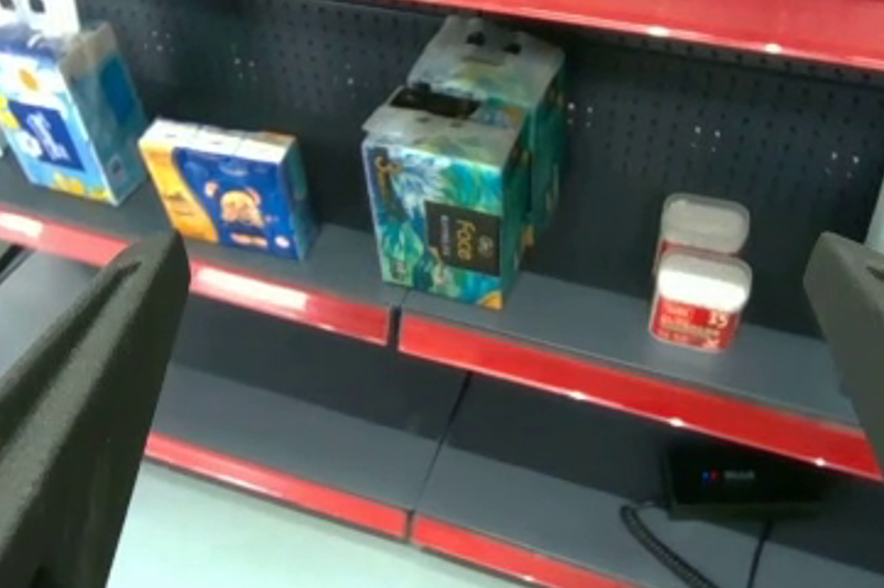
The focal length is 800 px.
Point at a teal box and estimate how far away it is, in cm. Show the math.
Pixel: (55, 82)
Edges: (28, 29), (119, 202)
Apparent span = √((119 - 28)² + (202 - 29)²) = 195 px
True span ≈ 19.8 cm
Distance = focal length × true span / apparent span = 800 × 19.8 / 195 = 81.2 cm
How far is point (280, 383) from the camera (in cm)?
114.5
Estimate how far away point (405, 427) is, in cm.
109.9
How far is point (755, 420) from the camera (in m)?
0.734
